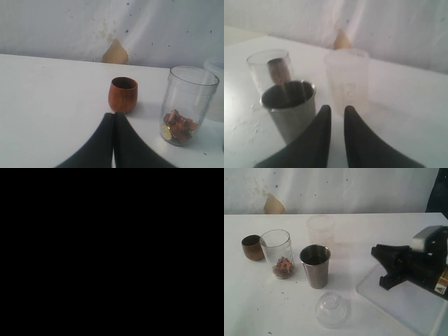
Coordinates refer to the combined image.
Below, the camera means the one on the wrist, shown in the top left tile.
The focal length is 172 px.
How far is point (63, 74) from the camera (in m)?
0.611
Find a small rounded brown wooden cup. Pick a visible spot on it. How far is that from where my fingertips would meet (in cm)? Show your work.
Where the fingertips would meet: at (114, 122), depth ≈ 12.0 cm
Small rounded brown wooden cup: at (123, 94), depth ≈ 39.8 cm
Ahead = object depth - fingertip depth = 39.8 - 12.0 = 27.8 cm
Right of the fingertips ≈ 2.5 cm
Down from the fingertips ≈ 1.0 cm
Total distance = √(ahead² + right² + down²) = √(27.8² + 2.5² + 1.0²) = 27.9 cm
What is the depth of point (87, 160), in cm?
6.4
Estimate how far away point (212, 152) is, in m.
0.349
